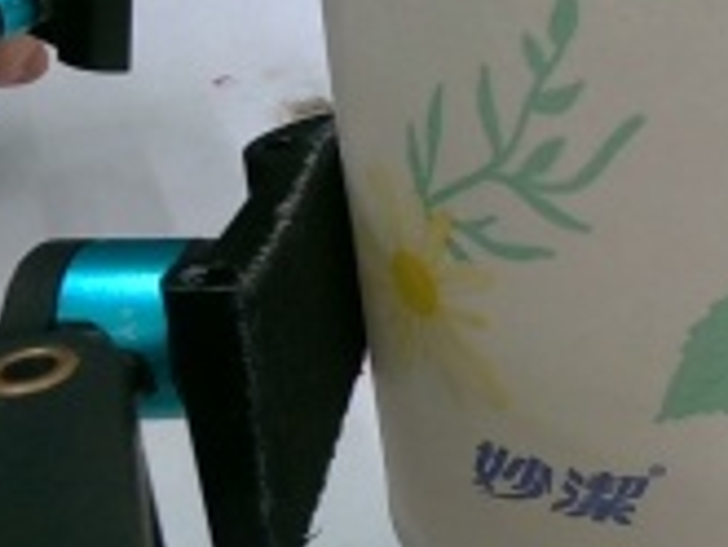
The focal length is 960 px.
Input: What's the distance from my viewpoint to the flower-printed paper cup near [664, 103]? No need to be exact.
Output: 0.06 m.
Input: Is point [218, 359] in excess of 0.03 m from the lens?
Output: Yep.
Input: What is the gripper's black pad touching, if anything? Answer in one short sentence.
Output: It is touching a pale cup printed with a yellow flower and green leaves.
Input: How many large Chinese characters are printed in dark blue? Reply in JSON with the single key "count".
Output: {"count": 2}
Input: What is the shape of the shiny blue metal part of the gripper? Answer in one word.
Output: Cylindrical
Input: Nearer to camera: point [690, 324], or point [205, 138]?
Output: Point [690, 324].
